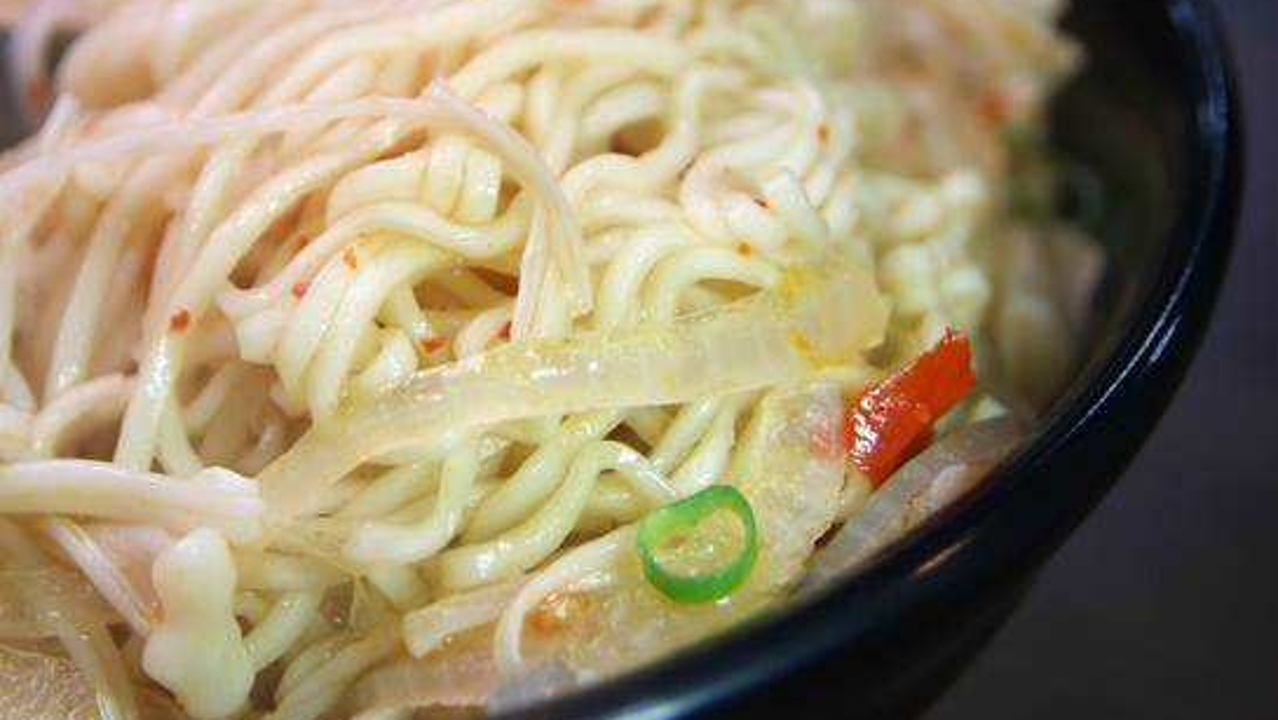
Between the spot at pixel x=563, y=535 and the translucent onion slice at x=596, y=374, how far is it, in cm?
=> 1.4 centimeters.
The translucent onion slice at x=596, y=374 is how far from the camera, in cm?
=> 17.9 centimeters.
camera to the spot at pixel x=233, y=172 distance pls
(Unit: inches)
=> 7.6 inches.
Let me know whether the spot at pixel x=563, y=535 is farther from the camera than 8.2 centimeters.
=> Yes.
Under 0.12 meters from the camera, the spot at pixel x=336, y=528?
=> No.
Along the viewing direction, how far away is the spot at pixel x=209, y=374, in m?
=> 0.192 meters.
